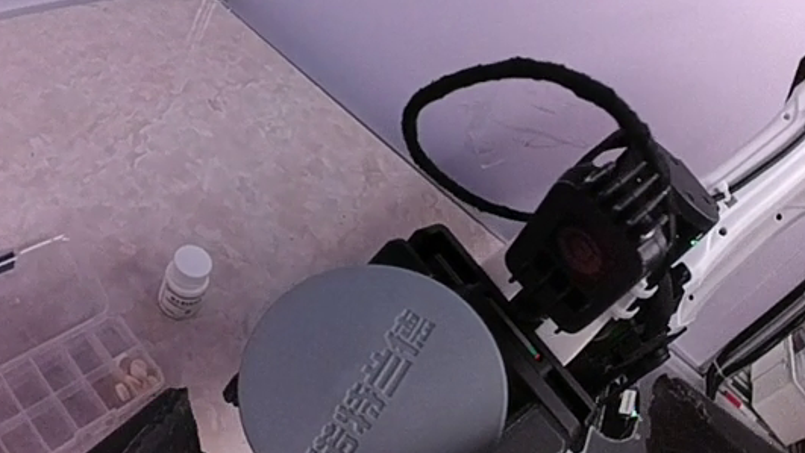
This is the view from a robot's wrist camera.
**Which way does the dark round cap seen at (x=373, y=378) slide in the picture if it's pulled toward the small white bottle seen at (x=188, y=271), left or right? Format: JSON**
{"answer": "left"}

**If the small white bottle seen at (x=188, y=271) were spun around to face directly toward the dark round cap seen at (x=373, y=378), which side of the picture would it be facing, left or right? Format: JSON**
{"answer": "right"}

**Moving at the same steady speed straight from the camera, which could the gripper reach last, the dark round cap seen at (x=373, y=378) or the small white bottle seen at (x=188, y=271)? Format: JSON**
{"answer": "the small white bottle"}

